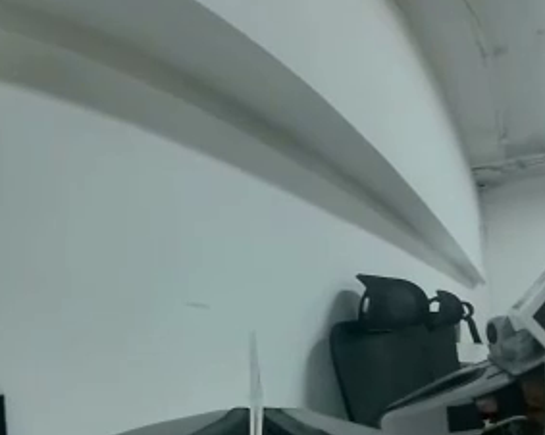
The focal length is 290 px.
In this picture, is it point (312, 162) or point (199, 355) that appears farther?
point (312, 162)

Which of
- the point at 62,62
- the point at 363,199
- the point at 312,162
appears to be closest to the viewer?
the point at 62,62

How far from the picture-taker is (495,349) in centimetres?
19.0

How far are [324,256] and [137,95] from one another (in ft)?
2.071

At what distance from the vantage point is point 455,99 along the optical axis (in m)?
2.702

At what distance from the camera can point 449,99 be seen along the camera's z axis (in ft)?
8.898

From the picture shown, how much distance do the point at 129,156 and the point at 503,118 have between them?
151.06 inches

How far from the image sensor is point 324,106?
0.661m

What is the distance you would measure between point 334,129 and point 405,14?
6.433 feet

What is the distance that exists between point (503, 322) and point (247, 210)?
519 mm

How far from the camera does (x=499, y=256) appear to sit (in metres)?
3.597

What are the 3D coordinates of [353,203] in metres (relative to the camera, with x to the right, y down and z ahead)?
(0.295, -0.056, 1.054)

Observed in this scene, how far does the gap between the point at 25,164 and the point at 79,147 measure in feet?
0.287

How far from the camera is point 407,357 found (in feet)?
2.952

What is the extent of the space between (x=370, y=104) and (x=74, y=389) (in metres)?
0.981

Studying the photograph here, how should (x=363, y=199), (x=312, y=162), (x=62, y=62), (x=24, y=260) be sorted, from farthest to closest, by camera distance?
(x=363, y=199), (x=312, y=162), (x=62, y=62), (x=24, y=260)

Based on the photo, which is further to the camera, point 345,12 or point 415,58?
point 415,58

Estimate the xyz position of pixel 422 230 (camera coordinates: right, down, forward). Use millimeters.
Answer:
(862, 55, 1581)

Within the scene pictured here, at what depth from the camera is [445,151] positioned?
1.924 metres

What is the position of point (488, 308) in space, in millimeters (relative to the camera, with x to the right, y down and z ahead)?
(3074, 1194, 3474)

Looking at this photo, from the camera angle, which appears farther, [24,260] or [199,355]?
[199,355]

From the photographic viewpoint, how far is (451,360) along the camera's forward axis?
3.942ft

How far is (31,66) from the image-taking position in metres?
0.354
